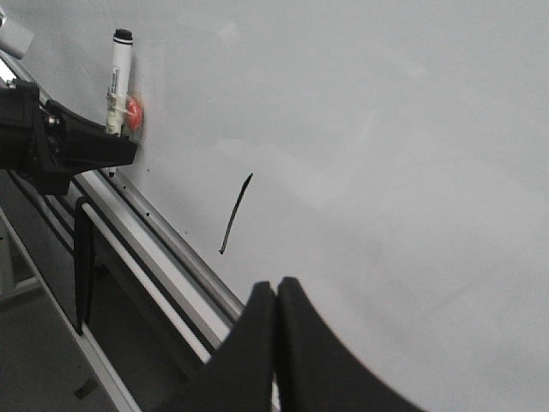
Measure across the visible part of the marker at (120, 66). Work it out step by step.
Real size ≈ 8.7 cm
Edge pixels: (114, 133), (124, 29)
Apparent size = √((124 − 114)² + (133 − 29)²) = 104 px
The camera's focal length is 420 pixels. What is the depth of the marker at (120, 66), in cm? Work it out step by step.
Distance from the camera = focal length × real size / apparent size = 420 × 8.7 / 104 = 35.1 cm
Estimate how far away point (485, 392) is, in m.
0.222
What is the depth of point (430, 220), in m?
0.217
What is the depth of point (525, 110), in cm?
17.4
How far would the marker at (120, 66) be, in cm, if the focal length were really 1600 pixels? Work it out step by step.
Distance from the camera = focal length × real size / apparent size = 1600 × 8.7 / 104 = 133.8 cm
